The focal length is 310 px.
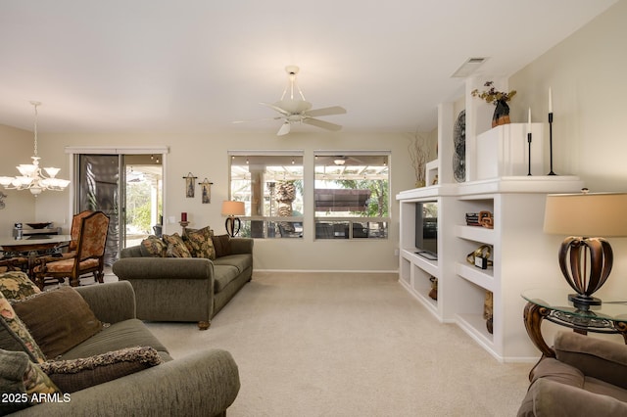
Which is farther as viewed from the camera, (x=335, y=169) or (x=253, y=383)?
(x=335, y=169)

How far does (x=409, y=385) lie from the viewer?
2051 millimetres

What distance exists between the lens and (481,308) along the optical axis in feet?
10.6

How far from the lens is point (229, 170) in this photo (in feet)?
18.6

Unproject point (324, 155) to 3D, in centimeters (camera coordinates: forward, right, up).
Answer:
(568, 21, 98)

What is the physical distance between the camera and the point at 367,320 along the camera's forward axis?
127 inches

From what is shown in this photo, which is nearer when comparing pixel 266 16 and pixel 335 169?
pixel 266 16

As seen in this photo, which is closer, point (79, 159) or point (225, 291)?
point (225, 291)

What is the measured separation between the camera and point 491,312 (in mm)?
2809

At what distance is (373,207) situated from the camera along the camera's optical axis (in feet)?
18.7

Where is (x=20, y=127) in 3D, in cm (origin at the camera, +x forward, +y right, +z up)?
(520, -493, 136)

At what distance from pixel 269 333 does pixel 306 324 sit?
399 millimetres

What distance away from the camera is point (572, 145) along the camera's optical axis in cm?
245

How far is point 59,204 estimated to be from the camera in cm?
556

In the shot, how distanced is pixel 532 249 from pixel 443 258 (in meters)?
0.94

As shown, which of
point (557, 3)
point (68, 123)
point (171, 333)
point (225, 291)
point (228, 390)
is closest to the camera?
point (228, 390)

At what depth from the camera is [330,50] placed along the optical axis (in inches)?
106

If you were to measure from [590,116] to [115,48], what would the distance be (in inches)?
150

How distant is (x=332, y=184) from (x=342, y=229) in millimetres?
847

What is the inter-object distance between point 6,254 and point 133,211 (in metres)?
1.80

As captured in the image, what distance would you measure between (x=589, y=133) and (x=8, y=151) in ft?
24.9

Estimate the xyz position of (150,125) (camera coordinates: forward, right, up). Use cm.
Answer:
(516, -271, 138)

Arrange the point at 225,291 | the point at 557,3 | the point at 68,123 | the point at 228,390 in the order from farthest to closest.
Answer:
1. the point at 68,123
2. the point at 225,291
3. the point at 557,3
4. the point at 228,390
